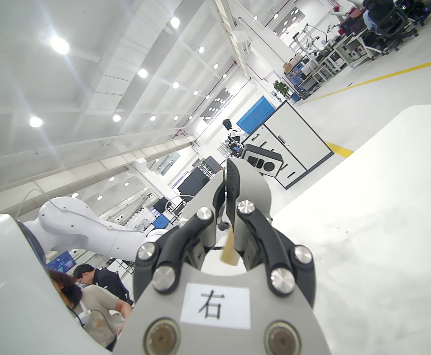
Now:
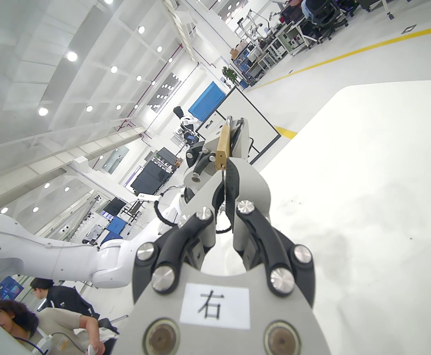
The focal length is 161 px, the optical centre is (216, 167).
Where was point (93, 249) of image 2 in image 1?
[143, 235]
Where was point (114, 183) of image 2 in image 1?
[164, 184]
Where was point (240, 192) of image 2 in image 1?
moved
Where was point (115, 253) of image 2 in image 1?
hidden
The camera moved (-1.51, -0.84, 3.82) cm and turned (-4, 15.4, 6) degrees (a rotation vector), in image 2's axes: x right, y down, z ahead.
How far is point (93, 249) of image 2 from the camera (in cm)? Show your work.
In image 1: (143, 235)
Lens distortion: too large to triangulate
Depth ≈ 43.2 cm
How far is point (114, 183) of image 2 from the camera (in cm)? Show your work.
In image 1: (164, 184)
Lens distortion: small
Corrected for the turn = (164, 184) rotated by (4, -15.4, -6) degrees = (113, 183)
Shift in x = 113 − 114 = -1 px, too small to triangulate
Depth ≈ 643.2 cm
